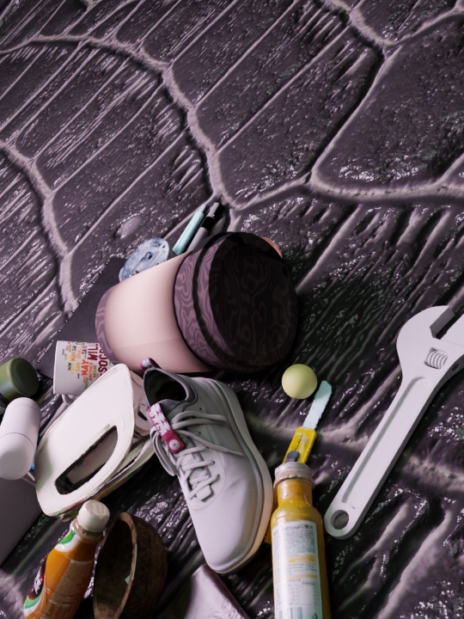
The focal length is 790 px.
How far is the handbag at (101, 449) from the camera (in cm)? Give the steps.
Opposite edges: (37, 500), (147, 398)
Actual size ≈ 18.5 cm
Apparent size = √((147 - 37)² + (500 - 398)²) = 150 px
Depth = focal length × actual size / apparent size = 790 × 18.5 / 150 = 97.4 cm
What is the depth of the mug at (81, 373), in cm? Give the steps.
Opposite edges: (53, 365), (111, 365)
Actual size ≈ 8.1 cm
Apparent size = 111 - 53 = 58 px
Depth = focal length × actual size / apparent size = 790 × 8.1 / 58 = 110.3 cm
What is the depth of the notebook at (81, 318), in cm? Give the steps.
Opposite edges: (124, 259), (42, 375)
Actual size ≈ 22.2 cm
Apparent size = √((124 - 42)² + (375 - 259)²) = 142 px
Depth = focal length × actual size / apparent size = 790 × 22.2 / 142 = 123.5 cm
